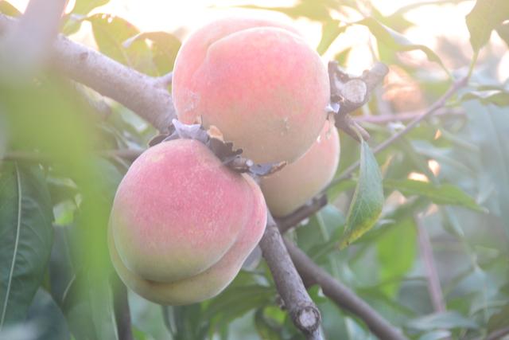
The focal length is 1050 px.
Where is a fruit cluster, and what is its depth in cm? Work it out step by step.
Pixel: (201, 192)
Opposite edges: (146, 297), (297, 32)
Apparent size = √((297 − 146)² + (297 − 32)²) = 305 px
Actual size ≈ 13.2 cm
Depth = focal length × actual size ÷ apparent size = 1050 × 13.2 ÷ 305 = 45.4 cm
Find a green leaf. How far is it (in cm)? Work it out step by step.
Pixel: (364, 198)
Opposite edges: (344, 247), (368, 146)
Apparent size = √((368 − 344)² + (247 − 146)²) = 104 px
Actual size ≈ 4.9 cm
Depth = focal length × actual size ÷ apparent size = 1050 × 4.9 ÷ 104 = 49.5 cm
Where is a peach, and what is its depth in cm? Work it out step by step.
Pixel: (183, 224)
Opposite edges: (146, 297), (215, 157)
Apparent size = √((215 − 146)² + (297 − 157)²) = 156 px
Actual size ≈ 6.7 cm
Depth = focal length × actual size ÷ apparent size = 1050 × 6.7 ÷ 156 = 45.1 cm
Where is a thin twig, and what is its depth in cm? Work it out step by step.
Pixel: (406, 130)
Opposite edges: (326, 189), (468, 79)
Apparent size = √((468 − 326)² + (189 − 79)²) = 180 px
Actual size ≈ 11.2 cm
Depth = focal length × actual size ÷ apparent size = 1050 × 11.2 ÷ 180 = 65.3 cm
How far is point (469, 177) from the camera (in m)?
0.822
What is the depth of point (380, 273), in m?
0.919
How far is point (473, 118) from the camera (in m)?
0.739
